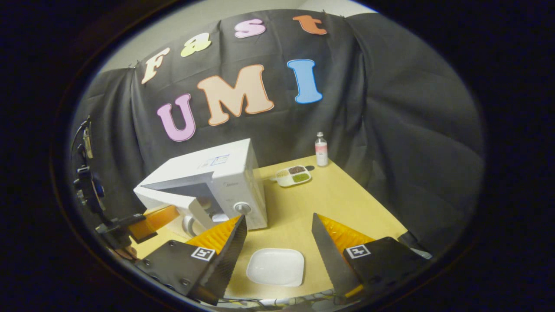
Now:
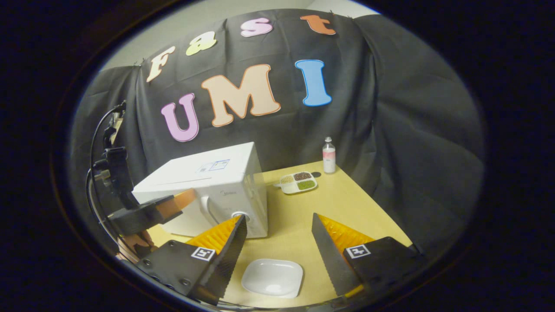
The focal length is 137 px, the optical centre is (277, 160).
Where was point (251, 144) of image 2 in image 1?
[248, 140]
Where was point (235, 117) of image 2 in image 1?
[231, 115]
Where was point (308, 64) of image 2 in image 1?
[300, 64]
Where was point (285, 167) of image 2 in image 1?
[281, 162]
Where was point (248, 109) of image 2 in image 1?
[243, 108]
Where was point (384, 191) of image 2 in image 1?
[377, 183]
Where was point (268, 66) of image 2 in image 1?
[261, 67]
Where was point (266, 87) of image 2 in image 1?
[260, 86]
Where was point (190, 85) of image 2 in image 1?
[186, 86]
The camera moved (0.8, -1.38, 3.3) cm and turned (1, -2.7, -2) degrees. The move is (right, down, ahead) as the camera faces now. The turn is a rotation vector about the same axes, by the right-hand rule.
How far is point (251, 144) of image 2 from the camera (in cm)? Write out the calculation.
In image 1: (248, 140)
Lens distortion: small
Without the rotation = (248, 140) rotated by (-1, 2.7, 2) degrees = (255, 142)
Disparity in x = 255 - 251 = 4 px, too small to triangulate
Depth ≈ 47.0 cm
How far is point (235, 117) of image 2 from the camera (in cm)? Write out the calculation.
In image 1: (231, 115)
Lens distortion: too large to triangulate
Depth ≈ 62.1 cm
